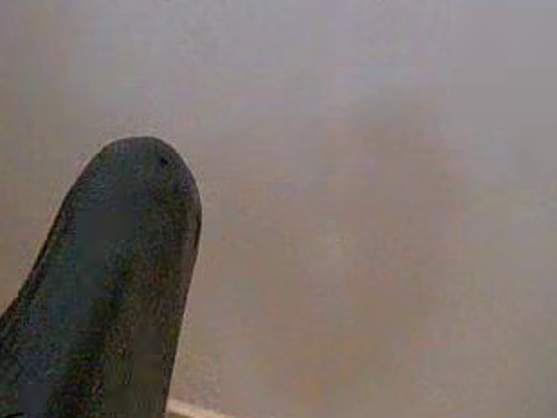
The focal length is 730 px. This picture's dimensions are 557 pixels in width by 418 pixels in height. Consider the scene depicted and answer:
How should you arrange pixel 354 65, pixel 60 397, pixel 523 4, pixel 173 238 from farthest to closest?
1. pixel 354 65
2. pixel 523 4
3. pixel 173 238
4. pixel 60 397

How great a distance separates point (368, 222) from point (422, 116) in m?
0.10

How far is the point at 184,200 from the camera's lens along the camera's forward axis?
0.10m

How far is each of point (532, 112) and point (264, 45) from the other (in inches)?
6.71

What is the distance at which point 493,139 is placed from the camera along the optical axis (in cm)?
44.5

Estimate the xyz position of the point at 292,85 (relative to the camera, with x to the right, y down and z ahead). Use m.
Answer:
(0.010, -0.080, 0.471)

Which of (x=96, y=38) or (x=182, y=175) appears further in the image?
(x=96, y=38)

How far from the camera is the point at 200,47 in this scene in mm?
477

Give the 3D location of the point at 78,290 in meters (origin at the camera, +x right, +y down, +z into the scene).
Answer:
(-0.018, 0.007, 0.069)

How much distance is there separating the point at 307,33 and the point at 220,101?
0.09m

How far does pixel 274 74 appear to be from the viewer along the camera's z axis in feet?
1.54

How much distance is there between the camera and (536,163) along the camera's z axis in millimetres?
446

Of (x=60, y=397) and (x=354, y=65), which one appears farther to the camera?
(x=354, y=65)

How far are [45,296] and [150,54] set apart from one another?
0.45 meters

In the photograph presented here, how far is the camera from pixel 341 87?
0.46m

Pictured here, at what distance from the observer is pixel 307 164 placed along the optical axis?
0.51m

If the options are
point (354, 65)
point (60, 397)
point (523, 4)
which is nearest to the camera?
point (60, 397)

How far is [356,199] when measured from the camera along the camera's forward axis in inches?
20.35

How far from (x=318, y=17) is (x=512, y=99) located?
0.13 metres

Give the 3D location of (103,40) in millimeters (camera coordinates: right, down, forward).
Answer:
(-118, -115, 501)

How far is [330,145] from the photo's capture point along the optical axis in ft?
1.62

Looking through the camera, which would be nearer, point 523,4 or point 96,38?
point 523,4
